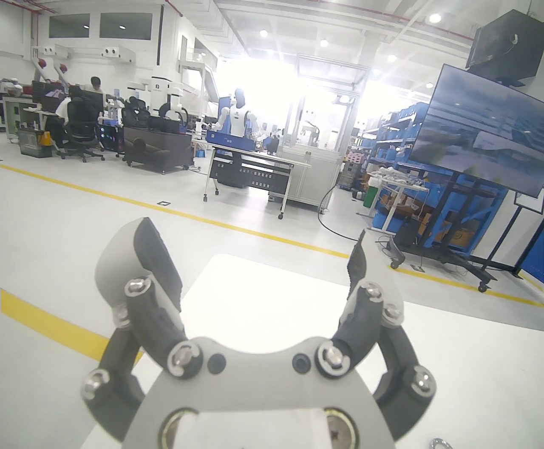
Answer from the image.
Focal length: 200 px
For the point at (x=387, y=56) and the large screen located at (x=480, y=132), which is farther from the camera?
the point at (x=387, y=56)
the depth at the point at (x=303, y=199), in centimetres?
337.0 cm
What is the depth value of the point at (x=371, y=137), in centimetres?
587.1 cm
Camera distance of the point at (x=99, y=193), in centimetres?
251.0 cm
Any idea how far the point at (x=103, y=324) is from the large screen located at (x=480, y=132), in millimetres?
3745 mm
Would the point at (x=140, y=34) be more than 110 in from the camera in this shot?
yes
